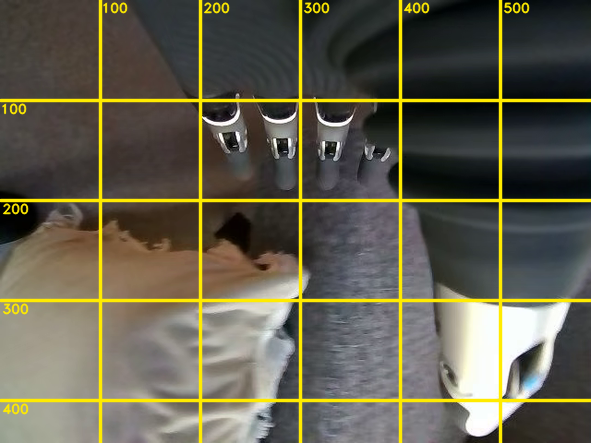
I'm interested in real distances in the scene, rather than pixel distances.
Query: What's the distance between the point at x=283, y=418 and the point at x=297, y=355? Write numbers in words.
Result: forty-eight millimetres
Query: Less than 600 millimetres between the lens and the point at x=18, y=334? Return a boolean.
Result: true
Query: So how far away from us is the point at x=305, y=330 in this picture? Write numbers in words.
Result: two hundred twenty-four millimetres
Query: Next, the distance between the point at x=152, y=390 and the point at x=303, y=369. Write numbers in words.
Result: one hundred five millimetres
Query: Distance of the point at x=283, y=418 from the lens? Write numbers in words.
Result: two hundred fifteen millimetres
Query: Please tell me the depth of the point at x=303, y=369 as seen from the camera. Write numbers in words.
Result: two hundred twenty millimetres
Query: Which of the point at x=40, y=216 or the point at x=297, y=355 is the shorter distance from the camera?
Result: the point at x=297, y=355
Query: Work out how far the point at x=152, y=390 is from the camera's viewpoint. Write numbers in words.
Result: one hundred seventy-one millimetres
